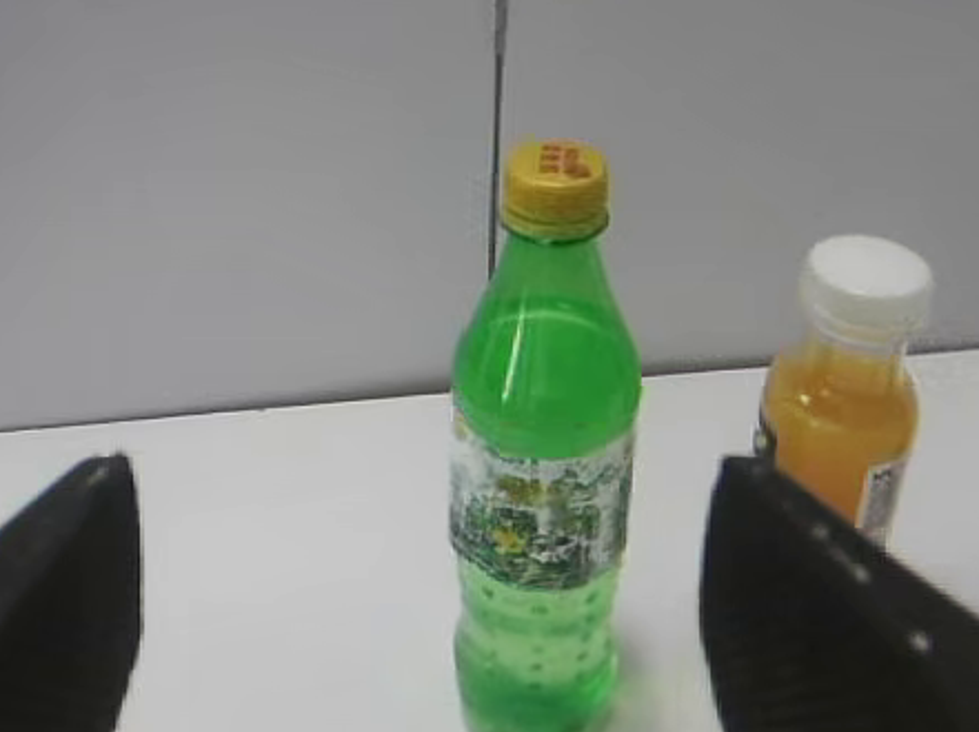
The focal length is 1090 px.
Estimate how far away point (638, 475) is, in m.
0.55
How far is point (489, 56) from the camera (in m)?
0.52
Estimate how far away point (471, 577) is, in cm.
39.1
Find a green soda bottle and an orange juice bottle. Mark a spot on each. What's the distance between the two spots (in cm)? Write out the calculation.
Green soda bottle: pixel (547, 478), depth ≈ 34.5 cm
Orange juice bottle: pixel (842, 389), depth ≈ 38.2 cm
Difference across the image ≈ 11.0 cm
Depth difference = 38.2 - 34.5 = 3.7 cm
Total distance = √(difference across the image² + depth difference²) = √(11.0² + 3.7²) = 11.6 cm
